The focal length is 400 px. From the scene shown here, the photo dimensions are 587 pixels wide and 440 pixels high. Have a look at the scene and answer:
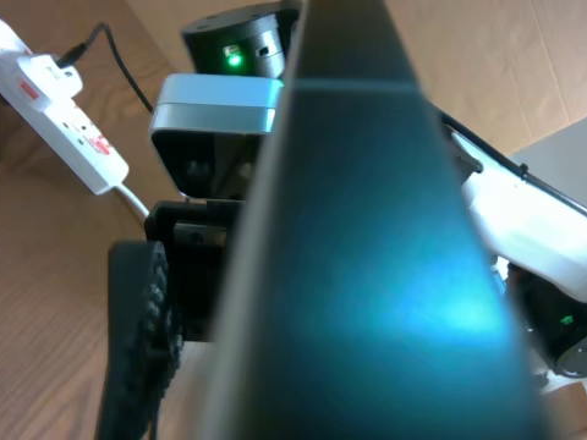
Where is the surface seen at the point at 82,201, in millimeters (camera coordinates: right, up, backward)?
(-236, 21, -465)

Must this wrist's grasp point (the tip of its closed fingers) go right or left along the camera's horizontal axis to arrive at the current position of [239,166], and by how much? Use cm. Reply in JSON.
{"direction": "left", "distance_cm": 2.6}

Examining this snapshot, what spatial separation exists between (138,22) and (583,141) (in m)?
3.675

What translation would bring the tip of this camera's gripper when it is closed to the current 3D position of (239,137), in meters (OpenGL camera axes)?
(-0.025, 0.060, -0.035)

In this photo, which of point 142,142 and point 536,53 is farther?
point 536,53

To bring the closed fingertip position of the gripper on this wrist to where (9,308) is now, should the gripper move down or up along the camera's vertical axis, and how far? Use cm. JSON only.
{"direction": "down", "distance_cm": 3.9}

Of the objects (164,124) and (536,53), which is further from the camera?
(536,53)

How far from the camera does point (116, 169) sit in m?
0.499

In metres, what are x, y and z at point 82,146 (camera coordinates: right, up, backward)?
(-0.239, 0.084, -0.471)

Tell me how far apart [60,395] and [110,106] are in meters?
0.406

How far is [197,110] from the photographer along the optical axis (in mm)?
131

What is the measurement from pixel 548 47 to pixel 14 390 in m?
0.932

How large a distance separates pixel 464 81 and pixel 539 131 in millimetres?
200

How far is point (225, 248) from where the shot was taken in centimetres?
17.3

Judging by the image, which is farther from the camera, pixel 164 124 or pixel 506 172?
pixel 506 172

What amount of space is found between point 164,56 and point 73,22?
0.228 m

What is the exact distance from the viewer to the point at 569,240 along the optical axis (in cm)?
27.6

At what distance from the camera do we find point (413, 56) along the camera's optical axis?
2.519 ft

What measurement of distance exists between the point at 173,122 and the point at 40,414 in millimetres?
310

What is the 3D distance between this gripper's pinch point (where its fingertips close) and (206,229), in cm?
9.5

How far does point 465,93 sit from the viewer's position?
2.571 ft

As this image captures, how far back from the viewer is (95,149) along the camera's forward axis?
19.06 inches

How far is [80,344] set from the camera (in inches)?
15.06

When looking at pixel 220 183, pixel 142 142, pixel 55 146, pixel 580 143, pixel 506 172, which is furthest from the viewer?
pixel 580 143

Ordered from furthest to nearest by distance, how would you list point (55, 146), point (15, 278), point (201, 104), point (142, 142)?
point (142, 142)
point (55, 146)
point (15, 278)
point (201, 104)

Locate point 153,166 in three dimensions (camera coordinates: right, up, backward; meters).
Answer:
(-0.211, 0.081, -0.622)

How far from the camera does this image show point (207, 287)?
181 mm
